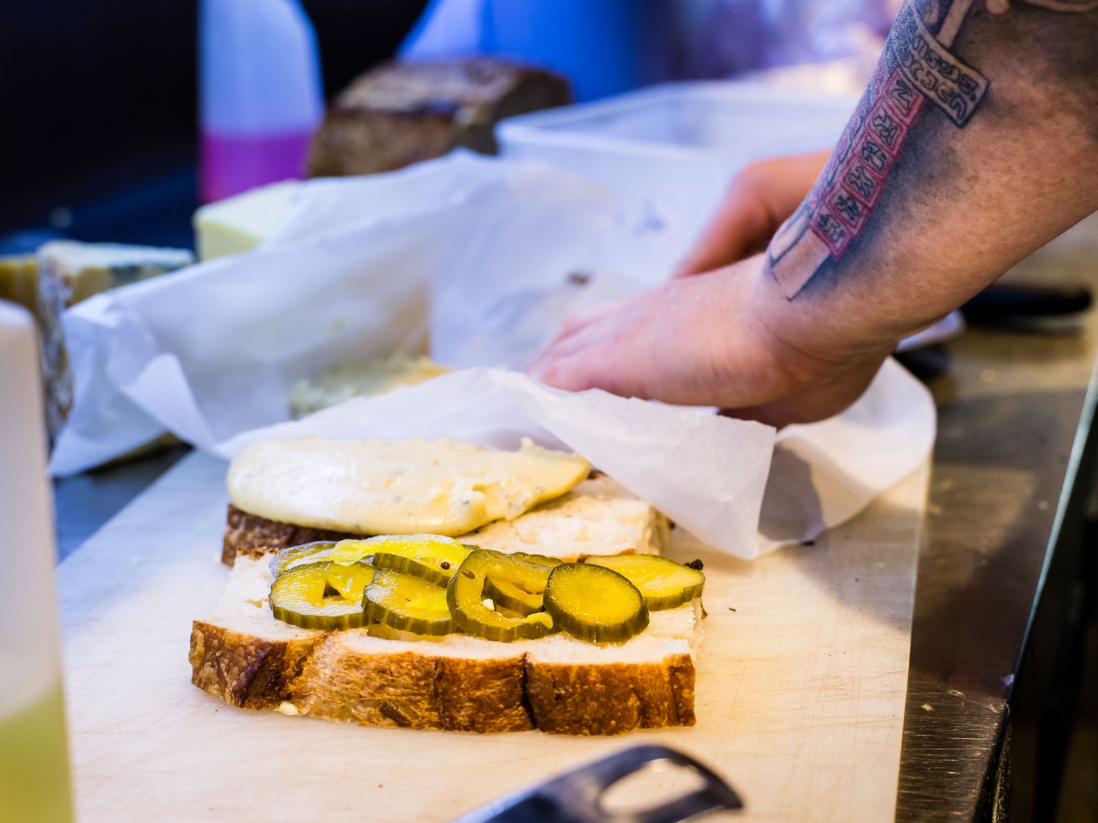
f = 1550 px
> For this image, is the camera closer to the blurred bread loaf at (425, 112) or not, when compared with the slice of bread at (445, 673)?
no
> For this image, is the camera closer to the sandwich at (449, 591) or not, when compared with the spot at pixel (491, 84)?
yes
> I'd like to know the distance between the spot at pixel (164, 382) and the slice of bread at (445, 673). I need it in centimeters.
Best guess: 20.8 cm.
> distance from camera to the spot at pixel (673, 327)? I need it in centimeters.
57.2 cm.
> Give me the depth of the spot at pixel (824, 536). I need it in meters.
The camera is 0.581 m from the spot at pixel (824, 536).
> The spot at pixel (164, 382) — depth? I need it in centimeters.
61.8 cm from the camera.
